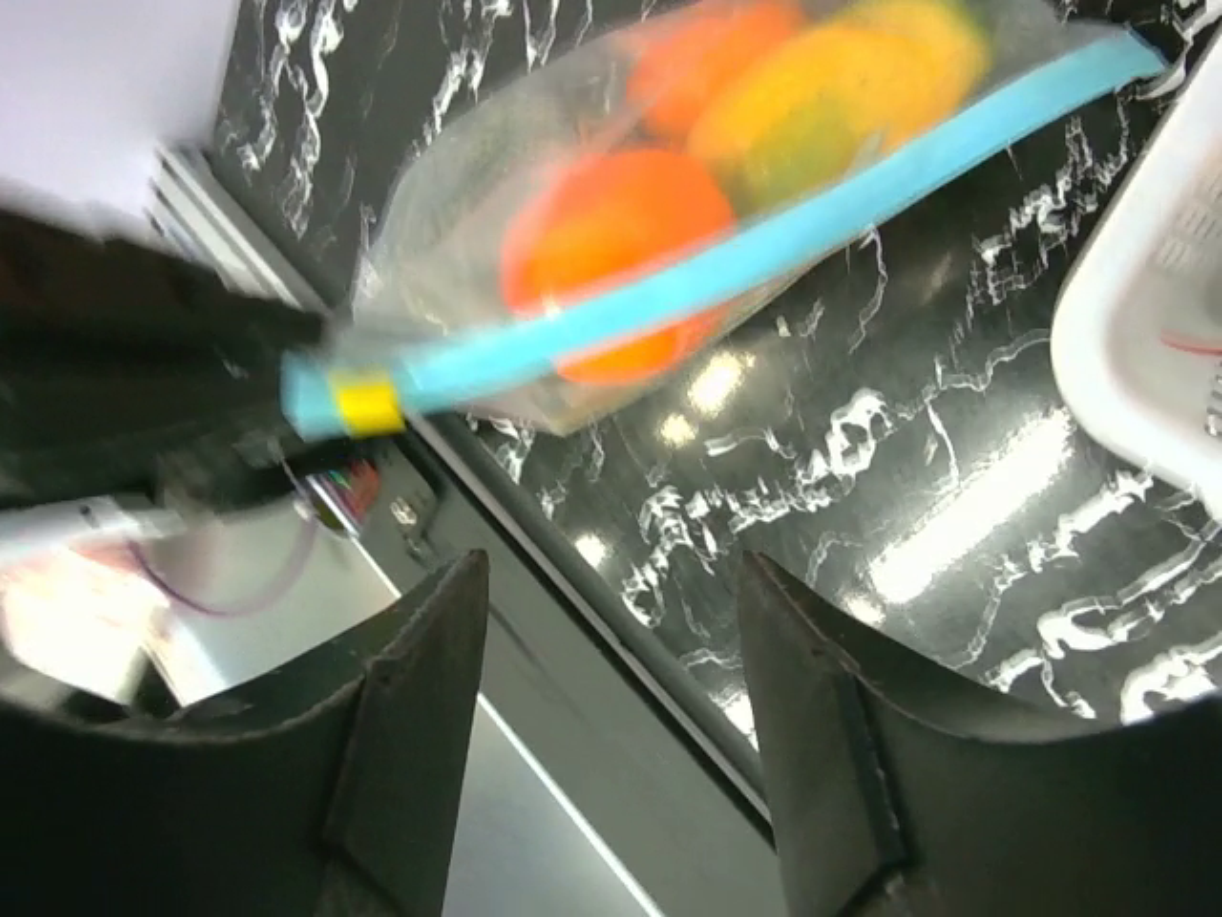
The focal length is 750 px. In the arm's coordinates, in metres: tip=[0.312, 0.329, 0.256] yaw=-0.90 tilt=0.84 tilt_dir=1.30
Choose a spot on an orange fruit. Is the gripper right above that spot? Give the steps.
Orange fruit: at (625, 211)
Where the gripper would land: (906, 407)
Error right in the image ≈ -0.033 m
Error up in the image ≈ 0.073 m
Image right, in the arm's axes = (cos(yaw), sin(yaw)) = (cos(-0.90), sin(-0.90)) = (0.622, -0.783)
Image up, in the arm's axes = (-sin(yaw), cos(yaw)) = (0.783, 0.622)
Move = error right · image right + error up · image up = -0.033 · (0.622, -0.783) + 0.073 · (0.783, 0.622) = (0.037, 0.071) m
New position = tip + move = (0.312, 0.329) + (0.037, 0.071) = (0.349, 0.400) m
Length of the move = √(0.037² + 0.071²) = 0.080 m
Lined up (within 0.02 m)? 0.080 ≥ 0.02, so no
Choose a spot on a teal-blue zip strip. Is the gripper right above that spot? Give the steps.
Teal-blue zip strip: at (464, 367)
Where the gripper would land: (906, 407)
Error right in the image ≈ -0.056 m
Error up in the image ≈ 0.034 m
Image right, in the arm's axes = (cos(yaw), sin(yaw)) = (cos(-0.90), sin(-0.90)) = (0.622, -0.783)
Image up, in the arm's axes = (-sin(yaw), cos(yaw)) = (0.783, 0.622)
Move = error right · image right + error up · image up = -0.056 · (0.622, -0.783) + 0.034 · (0.783, 0.622) = (-0.008, 0.065) m
New position = tip + move = (0.312, 0.329) + (-0.008, 0.065) = (0.304, 0.394) m
Length of the move = √((-0.008)² + 0.065²) = 0.065 m
Lined up (within 0.02 m)? 0.065 ≥ 0.02, so no
